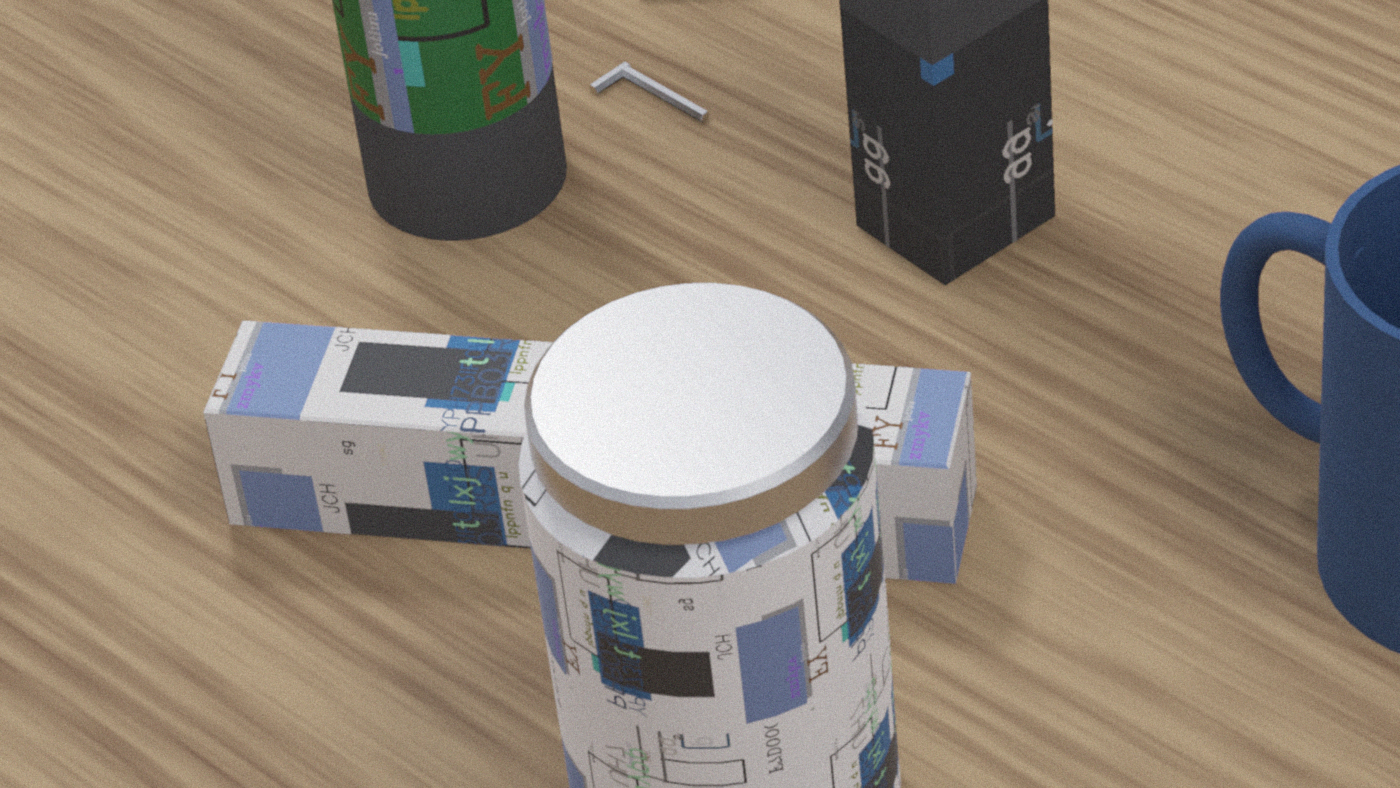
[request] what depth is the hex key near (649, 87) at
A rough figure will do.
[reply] 1183 mm
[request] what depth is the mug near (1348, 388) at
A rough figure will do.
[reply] 947 mm
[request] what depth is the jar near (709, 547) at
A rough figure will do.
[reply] 857 mm
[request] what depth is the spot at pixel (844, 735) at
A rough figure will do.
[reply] 909 mm
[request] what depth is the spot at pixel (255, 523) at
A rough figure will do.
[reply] 1056 mm
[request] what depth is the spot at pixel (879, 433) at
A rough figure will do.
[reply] 1001 mm
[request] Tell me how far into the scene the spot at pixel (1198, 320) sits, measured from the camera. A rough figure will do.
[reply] 1087 mm
